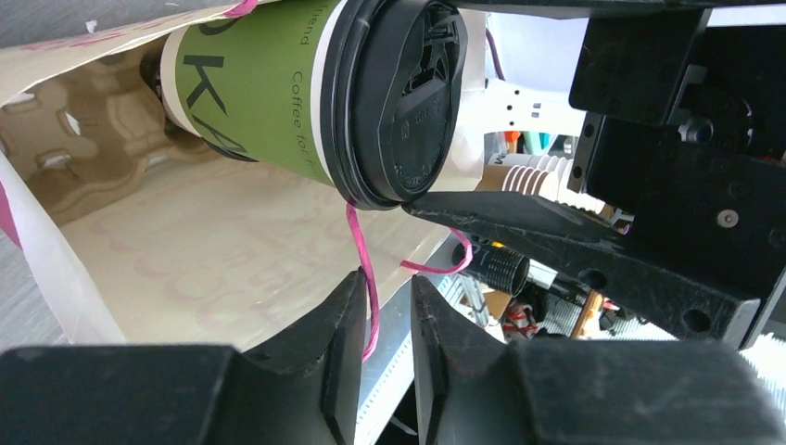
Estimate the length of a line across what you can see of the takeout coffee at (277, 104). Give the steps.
True size ~ 13.4 cm
Edge pixels: (164, 104), (457, 104)
Apparent size = 457 - 164 = 293 px
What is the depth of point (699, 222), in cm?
13.6
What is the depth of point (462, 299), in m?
0.957
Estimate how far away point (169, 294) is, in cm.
22.2
